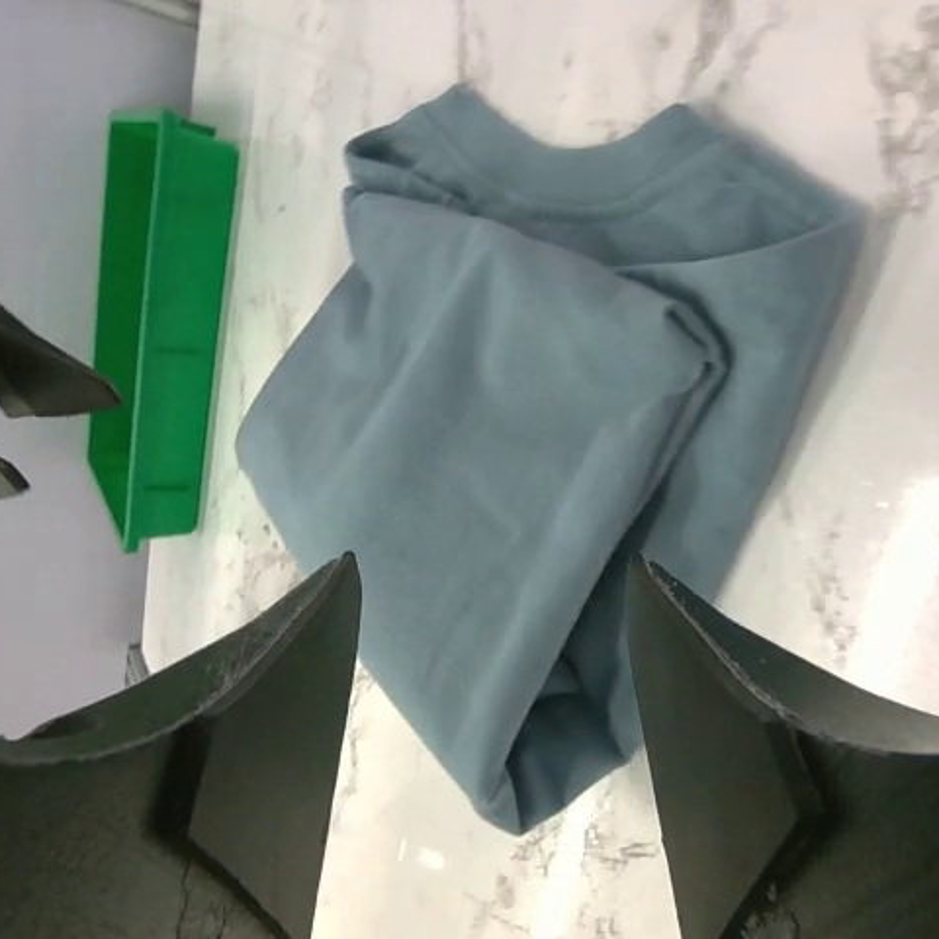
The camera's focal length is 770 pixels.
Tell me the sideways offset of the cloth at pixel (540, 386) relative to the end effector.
right 1.6 cm
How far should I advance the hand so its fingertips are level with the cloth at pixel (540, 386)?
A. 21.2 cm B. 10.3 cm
B.
